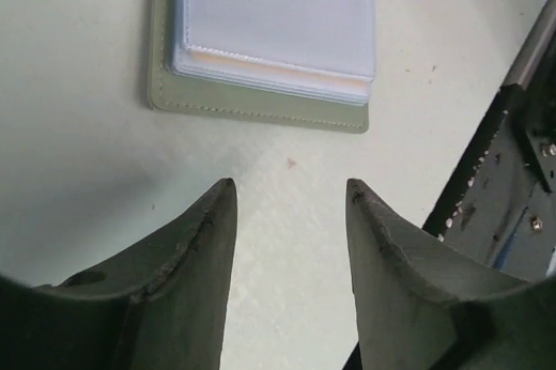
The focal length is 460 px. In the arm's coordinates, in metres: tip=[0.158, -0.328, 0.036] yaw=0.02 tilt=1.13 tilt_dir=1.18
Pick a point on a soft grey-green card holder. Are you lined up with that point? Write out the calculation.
Soft grey-green card holder: at (181, 94)
Going straight down, the gripper lands at: (239, 188)
Gap right in the picture ≈ -0.025 m
Gap up in the picture ≈ 0.032 m
Picture right, in the arm's axes = (cos(yaw), sin(yaw)) = (cos(0.02), sin(0.02)) = (1.000, 0.020)
Picture up, in the arm's axes = (-sin(yaw), cos(yaw)) = (-0.020, 1.000)
Move = gap right × picture right + gap up × picture up = -0.025 × (1.000, 0.020) + 0.032 × (-0.020, 1.000) = (-0.026, 0.032) m
Target = tip + move = (0.158, -0.328) + (-0.026, 0.032) = (0.132, -0.296) m
Length of the move = √((-0.026)² + 0.032²) = 0.041 m
Lined up (within 0.02 m)? 0.041 ≥ 0.02, so no
